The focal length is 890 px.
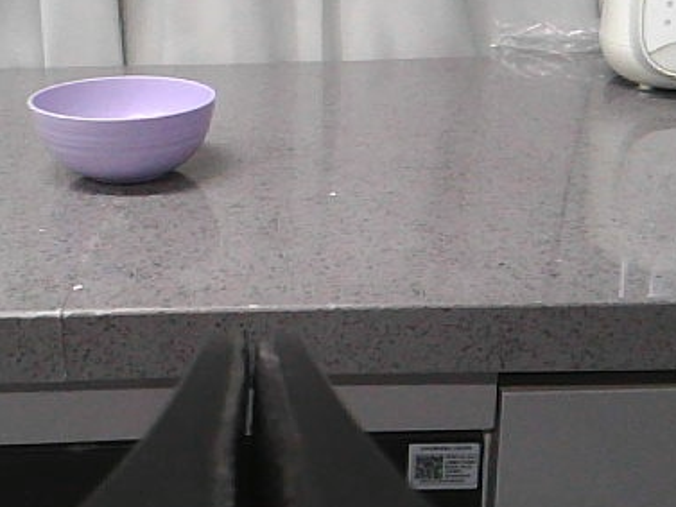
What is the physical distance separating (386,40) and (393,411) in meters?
0.65

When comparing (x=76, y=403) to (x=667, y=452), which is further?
(x=667, y=452)

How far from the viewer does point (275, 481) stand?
0.09 meters

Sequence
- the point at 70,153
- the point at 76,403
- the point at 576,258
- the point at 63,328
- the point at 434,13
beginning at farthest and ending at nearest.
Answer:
the point at 434,13
the point at 70,153
the point at 576,258
the point at 76,403
the point at 63,328

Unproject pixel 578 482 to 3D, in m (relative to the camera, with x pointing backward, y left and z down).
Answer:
(-0.522, -0.131, 0.125)

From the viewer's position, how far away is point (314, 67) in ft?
3.33

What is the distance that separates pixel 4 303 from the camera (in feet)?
1.48

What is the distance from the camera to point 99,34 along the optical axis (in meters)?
1.00

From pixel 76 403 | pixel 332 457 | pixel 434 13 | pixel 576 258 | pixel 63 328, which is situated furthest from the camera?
pixel 434 13

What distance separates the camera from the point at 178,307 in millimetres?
447

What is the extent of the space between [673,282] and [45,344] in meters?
0.32

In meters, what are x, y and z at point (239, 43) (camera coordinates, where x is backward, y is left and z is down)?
(-1.033, 0.116, -0.248)

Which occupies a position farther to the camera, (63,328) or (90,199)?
(90,199)

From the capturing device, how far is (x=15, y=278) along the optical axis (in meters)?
0.48

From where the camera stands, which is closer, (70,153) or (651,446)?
(651,446)

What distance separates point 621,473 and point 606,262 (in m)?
0.12

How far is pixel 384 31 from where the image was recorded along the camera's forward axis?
1.05 m

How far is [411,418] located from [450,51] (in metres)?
0.65

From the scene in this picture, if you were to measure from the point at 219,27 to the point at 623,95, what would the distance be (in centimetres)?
45.3

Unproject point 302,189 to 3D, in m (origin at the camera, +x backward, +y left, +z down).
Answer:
(-0.616, 0.025, -0.044)

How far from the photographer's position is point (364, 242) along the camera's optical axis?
52.6 cm

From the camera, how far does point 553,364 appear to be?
473 mm

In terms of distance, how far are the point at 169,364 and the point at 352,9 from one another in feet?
2.24
